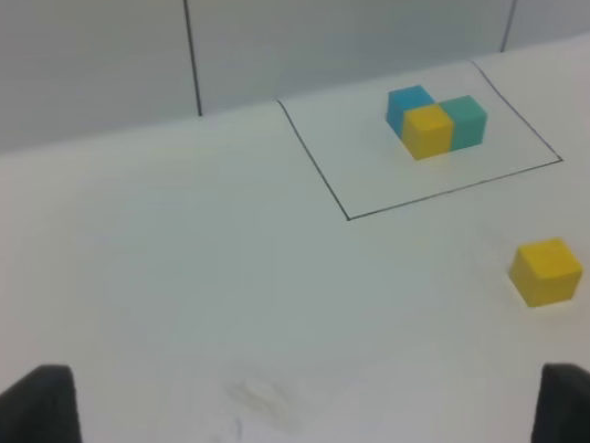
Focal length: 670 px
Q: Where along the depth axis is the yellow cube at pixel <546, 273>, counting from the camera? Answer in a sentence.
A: The range from the camera to the yellow cube at pixel <546, 273> is 522 millimetres.
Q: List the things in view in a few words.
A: Coloured cubes, white table, gripper fingers
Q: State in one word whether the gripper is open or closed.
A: Open
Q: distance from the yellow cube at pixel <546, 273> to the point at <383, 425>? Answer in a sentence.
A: A string stretched from the yellow cube at pixel <546, 273> to the point at <383, 425> would measure 174 millimetres.
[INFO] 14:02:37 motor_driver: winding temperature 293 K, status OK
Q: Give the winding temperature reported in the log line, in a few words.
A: 293 K
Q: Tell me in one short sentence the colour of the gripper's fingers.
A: The gripper's fingers are black.
